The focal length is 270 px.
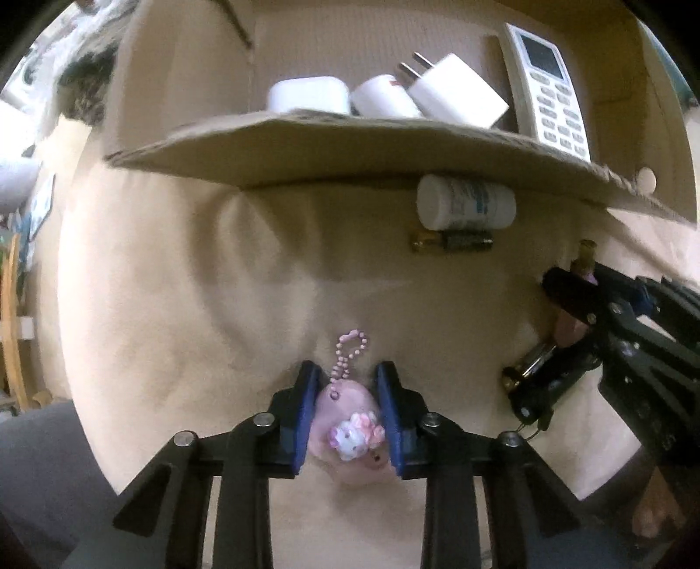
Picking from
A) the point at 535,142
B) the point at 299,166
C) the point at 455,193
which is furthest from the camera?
the point at 455,193

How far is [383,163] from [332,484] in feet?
0.456

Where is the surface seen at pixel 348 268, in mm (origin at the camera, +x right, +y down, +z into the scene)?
(1, -12, 115)

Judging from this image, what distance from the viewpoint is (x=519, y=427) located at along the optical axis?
0.112 metres

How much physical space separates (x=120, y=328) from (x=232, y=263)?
0.264ft

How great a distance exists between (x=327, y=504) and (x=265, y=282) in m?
0.115

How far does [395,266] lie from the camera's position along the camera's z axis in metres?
0.116

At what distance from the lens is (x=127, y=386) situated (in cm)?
10.7

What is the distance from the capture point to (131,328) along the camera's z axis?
109 millimetres

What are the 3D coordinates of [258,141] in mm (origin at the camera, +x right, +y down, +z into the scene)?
(-18, -31, 45)

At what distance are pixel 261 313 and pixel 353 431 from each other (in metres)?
0.062

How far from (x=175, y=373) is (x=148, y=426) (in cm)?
4.3

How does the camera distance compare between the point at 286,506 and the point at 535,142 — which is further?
the point at 286,506

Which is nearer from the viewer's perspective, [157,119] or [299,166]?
[299,166]

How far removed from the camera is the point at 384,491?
109 millimetres

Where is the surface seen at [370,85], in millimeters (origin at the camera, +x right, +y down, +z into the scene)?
(10, -95, 93)

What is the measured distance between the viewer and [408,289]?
0.115 meters

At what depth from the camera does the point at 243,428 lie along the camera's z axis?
69 millimetres

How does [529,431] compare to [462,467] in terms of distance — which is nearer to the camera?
[462,467]

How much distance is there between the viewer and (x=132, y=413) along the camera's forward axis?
10.7 cm

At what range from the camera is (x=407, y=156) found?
2.61 inches

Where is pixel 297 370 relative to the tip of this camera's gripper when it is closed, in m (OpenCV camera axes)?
(-0.021, -0.003, -0.019)

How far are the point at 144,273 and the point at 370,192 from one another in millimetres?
122

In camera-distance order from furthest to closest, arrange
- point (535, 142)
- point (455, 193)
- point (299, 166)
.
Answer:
1. point (455, 193)
2. point (299, 166)
3. point (535, 142)

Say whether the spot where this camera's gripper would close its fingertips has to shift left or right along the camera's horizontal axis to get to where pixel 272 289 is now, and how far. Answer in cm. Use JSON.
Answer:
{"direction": "left", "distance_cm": 3.2}

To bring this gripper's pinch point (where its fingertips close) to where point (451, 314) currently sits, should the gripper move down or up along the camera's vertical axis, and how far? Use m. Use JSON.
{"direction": "up", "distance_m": 0.027}

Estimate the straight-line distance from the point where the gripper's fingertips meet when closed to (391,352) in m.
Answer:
0.028
